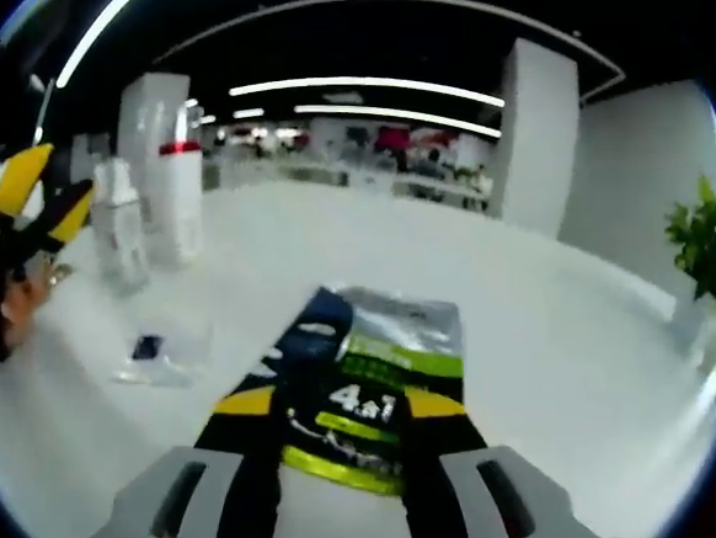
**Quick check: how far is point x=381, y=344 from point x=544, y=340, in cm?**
16.0 centimeters.

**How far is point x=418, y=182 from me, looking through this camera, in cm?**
236.6 centimeters.

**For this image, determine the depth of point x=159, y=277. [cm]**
20.8 centimeters.

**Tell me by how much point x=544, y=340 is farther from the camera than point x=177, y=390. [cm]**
8.5 centimeters.

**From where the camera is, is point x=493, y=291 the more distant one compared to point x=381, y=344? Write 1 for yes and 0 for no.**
1

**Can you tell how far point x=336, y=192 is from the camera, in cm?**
78.6 centimeters.

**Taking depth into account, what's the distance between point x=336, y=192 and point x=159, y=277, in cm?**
64.1 centimeters.

